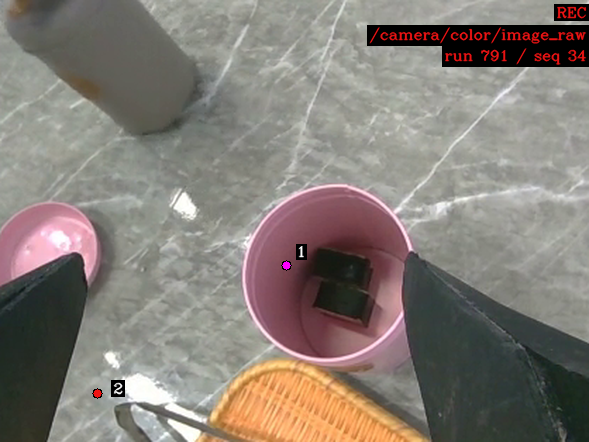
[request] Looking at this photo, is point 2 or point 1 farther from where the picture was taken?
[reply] My answer is point 2.
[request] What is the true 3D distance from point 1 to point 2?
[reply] Best guess: 23.8 centimetres.
